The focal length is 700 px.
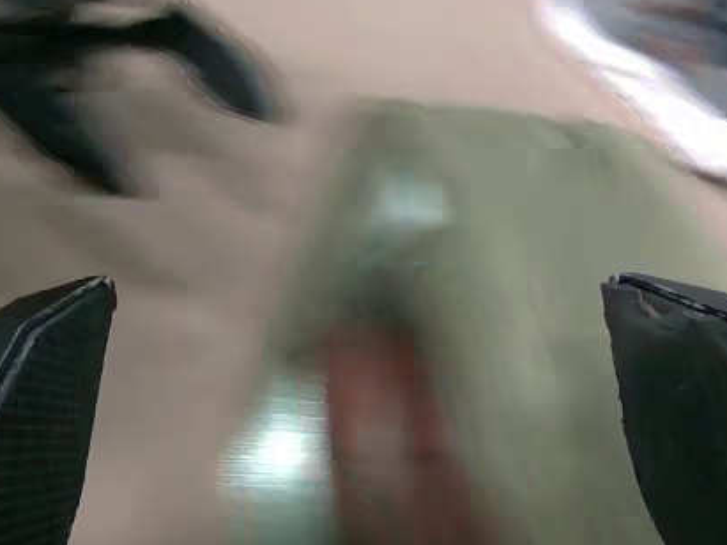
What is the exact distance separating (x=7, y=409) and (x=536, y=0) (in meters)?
0.724

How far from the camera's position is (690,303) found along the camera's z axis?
86 millimetres

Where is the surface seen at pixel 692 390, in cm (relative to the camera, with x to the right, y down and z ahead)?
(3.6, 1.3, 8.1)

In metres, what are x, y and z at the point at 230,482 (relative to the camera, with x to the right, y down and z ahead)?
(-0.049, 0.078, 0.260)

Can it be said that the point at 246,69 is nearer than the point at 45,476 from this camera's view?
No

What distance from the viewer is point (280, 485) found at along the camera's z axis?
0.265 m

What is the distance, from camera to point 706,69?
532 millimetres

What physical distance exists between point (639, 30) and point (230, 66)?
0.405m

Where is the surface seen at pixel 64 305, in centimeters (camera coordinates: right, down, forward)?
(-3.6, 0.4, 8.1)

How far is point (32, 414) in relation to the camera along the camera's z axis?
69mm

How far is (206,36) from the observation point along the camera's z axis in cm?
30.9

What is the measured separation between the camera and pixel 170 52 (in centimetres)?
30.9

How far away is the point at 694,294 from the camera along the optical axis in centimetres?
8.9

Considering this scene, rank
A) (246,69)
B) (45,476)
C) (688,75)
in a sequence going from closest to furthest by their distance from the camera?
1. (45,476)
2. (246,69)
3. (688,75)

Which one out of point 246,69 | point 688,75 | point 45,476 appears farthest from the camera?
point 688,75

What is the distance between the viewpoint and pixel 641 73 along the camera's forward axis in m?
0.569

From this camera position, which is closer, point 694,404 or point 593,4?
point 694,404

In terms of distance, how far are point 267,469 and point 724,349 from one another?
0.216 metres

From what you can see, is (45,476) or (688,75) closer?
(45,476)

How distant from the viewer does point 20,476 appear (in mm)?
66
